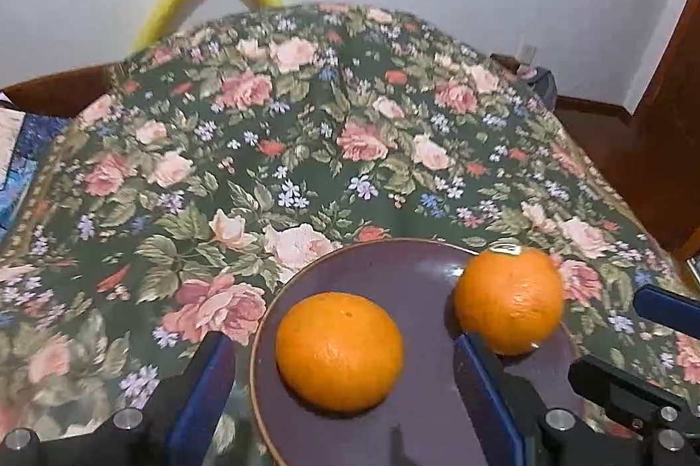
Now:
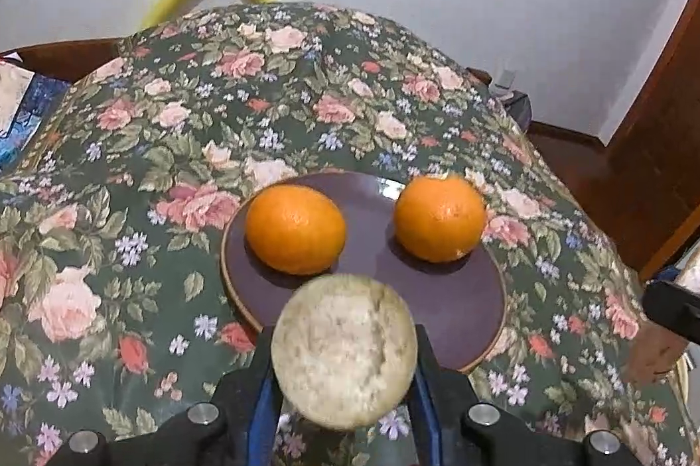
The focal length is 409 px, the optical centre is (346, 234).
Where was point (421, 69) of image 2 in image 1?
[452, 72]
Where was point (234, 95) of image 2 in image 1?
[241, 141]
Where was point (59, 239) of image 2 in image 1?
[54, 390]
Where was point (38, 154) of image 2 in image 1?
[28, 228]
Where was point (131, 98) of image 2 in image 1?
[122, 150]
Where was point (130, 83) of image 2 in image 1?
[120, 129]
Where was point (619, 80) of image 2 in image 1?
[639, 46]
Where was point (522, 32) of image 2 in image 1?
[538, 5]
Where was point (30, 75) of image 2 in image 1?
[21, 116]
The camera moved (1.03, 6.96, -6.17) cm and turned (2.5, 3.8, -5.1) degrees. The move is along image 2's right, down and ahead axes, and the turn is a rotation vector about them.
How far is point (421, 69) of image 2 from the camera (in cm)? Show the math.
Same point in image 1: (452, 72)
Lens distortion: too large to triangulate
Depth by eye ≈ 57.4 cm
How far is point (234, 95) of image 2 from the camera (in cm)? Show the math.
Same point in image 1: (241, 141)
Lens distortion: too large to triangulate
Depth by eye ≈ 39.9 cm
